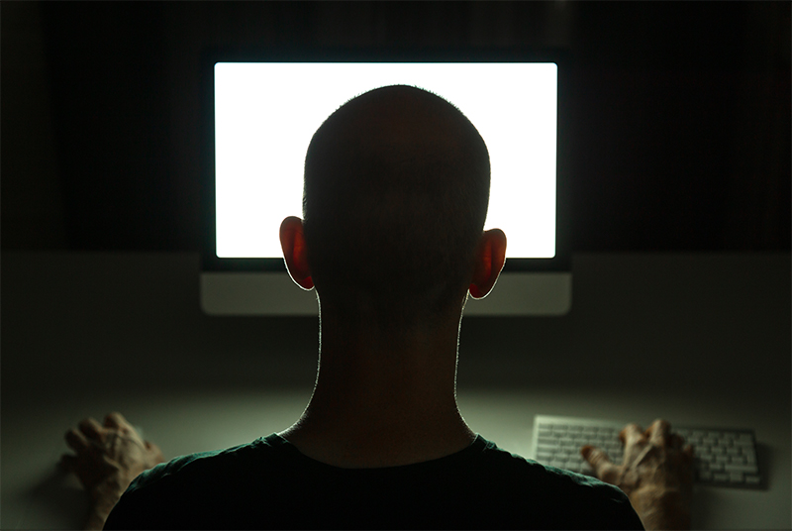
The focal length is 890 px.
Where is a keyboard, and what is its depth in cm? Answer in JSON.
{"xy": [603, 435], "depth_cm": 117.6}
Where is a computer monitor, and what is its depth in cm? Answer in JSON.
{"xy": [301, 104], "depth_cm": 133.4}
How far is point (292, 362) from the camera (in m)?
1.46
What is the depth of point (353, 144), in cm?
79.7
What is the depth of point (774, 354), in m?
1.46
